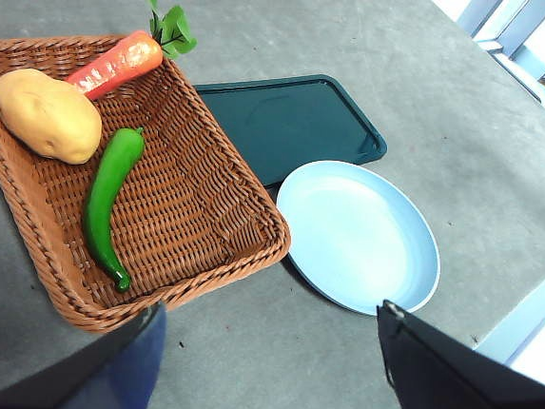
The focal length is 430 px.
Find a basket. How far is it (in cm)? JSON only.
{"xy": [201, 276], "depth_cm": 33.1}
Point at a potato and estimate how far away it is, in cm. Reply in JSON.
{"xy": [47, 116], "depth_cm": 35.2}
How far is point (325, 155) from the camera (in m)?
0.556
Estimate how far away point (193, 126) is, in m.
0.436
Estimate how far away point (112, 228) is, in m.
0.380
